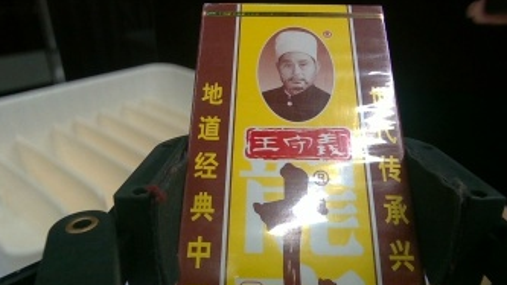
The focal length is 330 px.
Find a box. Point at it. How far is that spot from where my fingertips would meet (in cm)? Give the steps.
Where the fingertips would meet: at (290, 171), depth: about 11.4 cm
Box: at (300, 262), depth: about 7.0 cm
Forward = object depth - fingertip depth = 7.0 - 11.4 = -4.4 cm
Right of the fingertips: about -0.1 cm
Down from the fingertips: about 1.7 cm
Distance = sqrt(forward^2 + right^2 + down^2) = sqrt((-4.4)^2 + (-0.1)^2 + 1.7^2) = 4.7 cm
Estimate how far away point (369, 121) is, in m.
0.084
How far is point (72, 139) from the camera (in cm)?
28.7
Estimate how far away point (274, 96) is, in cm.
8.7
